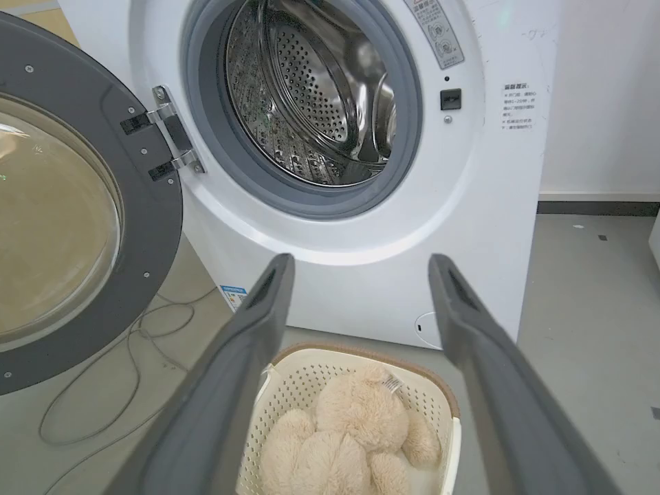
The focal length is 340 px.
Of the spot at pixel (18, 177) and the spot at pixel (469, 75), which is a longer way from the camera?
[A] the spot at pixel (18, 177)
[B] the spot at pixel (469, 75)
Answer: A
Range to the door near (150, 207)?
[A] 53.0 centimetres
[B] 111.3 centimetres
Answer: A
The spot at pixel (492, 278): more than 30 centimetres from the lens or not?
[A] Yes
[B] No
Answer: A
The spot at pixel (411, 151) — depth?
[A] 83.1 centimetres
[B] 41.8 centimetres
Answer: B
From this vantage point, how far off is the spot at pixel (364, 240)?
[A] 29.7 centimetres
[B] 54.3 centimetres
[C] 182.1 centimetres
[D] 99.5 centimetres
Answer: B
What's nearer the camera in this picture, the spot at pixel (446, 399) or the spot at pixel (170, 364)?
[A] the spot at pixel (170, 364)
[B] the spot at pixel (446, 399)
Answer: B
